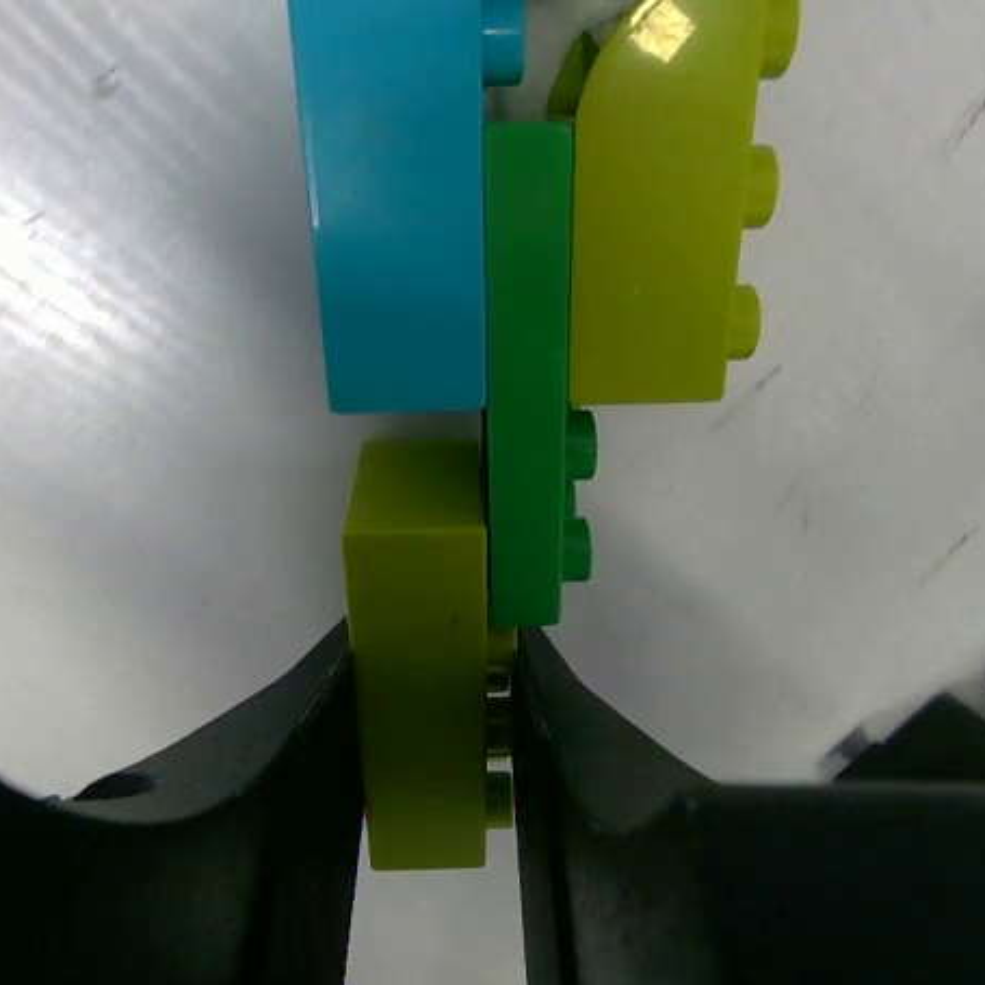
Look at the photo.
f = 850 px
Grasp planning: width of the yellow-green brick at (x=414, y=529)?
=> Best guess: 19mm.
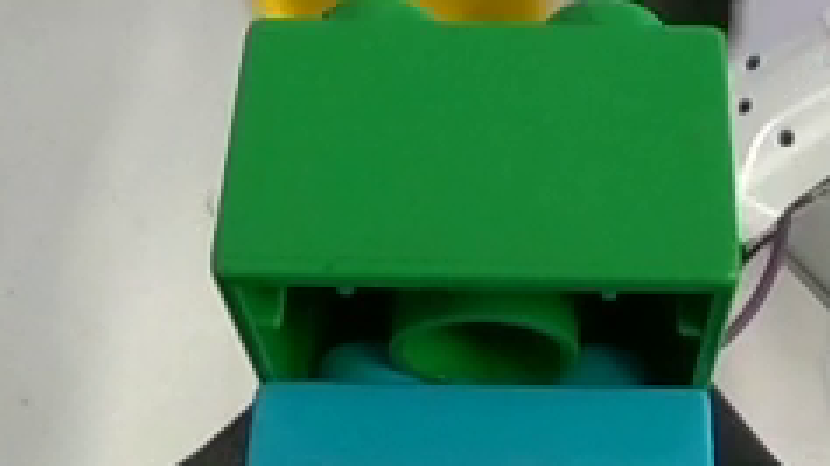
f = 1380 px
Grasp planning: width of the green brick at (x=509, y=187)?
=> Best guess: 29mm.
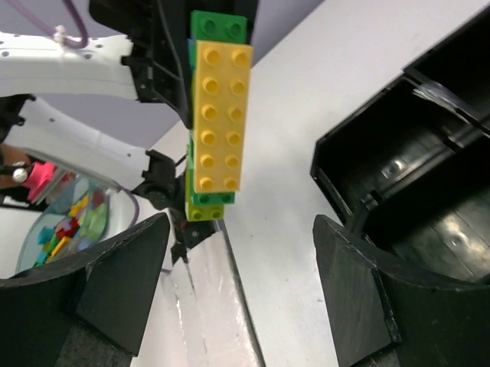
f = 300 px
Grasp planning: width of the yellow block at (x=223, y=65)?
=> Best guess: 31mm.
